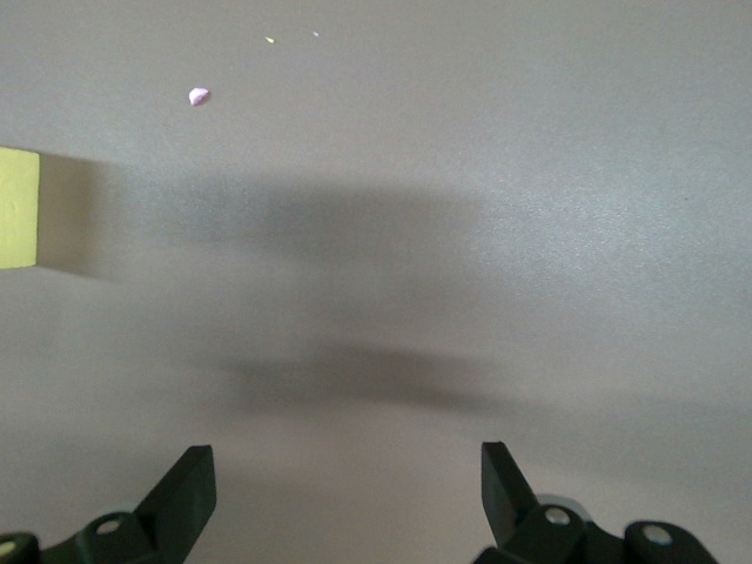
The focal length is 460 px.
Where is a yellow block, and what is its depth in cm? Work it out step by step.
Position in the image: (19, 165)
Edge pixels: (19, 150), (19, 266)
Apparent size = 266 - 150 = 116 px
Actual size: about 6.2 cm
Distance = focal length * actual size / apparent size = 460 * 6.2 / 116 = 24.6 cm
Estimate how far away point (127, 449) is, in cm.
26.4
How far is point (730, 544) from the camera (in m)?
0.217
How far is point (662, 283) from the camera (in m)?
0.207
